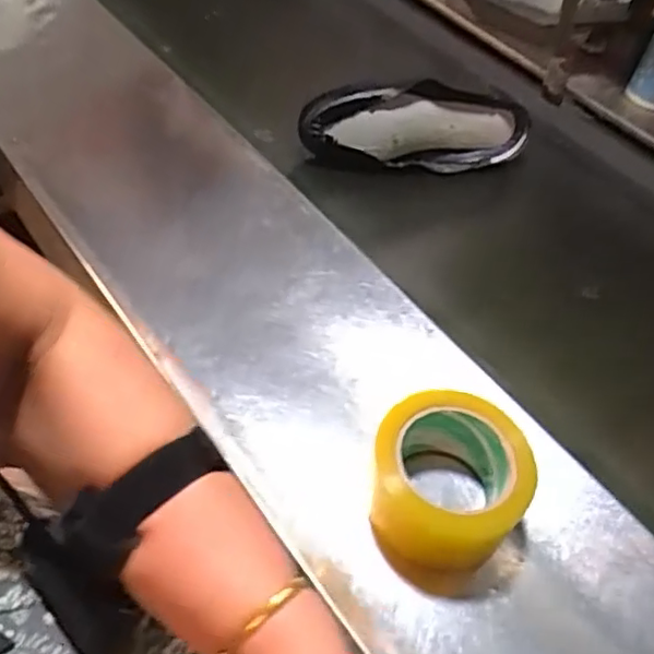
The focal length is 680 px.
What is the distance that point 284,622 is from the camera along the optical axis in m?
0.284

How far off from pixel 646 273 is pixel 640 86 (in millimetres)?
301

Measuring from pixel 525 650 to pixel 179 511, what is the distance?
277 millimetres

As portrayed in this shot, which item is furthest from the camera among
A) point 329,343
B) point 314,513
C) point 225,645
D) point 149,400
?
point 329,343

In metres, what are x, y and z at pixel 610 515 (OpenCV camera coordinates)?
(0.212, 0.141, 0.502)

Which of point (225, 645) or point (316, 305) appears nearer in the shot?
point (225, 645)

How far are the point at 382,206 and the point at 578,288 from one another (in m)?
0.272

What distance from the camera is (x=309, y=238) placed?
0.657 metres

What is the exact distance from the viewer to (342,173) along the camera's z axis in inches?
31.86

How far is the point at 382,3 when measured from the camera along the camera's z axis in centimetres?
105.8

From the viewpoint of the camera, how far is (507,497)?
442mm

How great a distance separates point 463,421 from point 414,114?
0.437 m

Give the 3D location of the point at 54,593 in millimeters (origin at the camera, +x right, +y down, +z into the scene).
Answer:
(-140, 137, 346)

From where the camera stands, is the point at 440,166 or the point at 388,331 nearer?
the point at 388,331

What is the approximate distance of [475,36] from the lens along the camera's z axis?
40.85 inches

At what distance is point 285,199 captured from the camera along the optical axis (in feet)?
2.275

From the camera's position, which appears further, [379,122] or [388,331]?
[379,122]

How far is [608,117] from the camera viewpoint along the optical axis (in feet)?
3.077

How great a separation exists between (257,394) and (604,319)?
53.1 centimetres

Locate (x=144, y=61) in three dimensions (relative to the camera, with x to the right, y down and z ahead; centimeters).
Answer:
(-21.8, -31.8, 81.2)

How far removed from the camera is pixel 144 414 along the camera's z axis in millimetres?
315

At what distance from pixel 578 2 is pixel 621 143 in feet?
0.643

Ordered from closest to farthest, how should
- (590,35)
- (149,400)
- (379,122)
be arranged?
(149,400) → (379,122) → (590,35)
